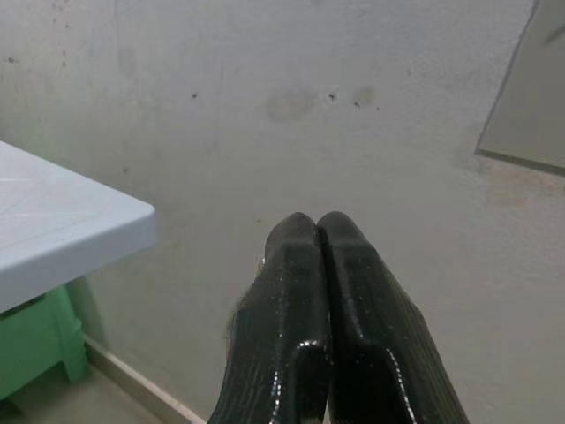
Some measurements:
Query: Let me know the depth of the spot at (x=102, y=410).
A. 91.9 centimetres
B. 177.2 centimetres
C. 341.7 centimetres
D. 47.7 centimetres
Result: A.
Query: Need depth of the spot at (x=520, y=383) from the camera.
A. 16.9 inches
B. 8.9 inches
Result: A.
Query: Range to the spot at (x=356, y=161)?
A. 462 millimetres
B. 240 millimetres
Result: A.
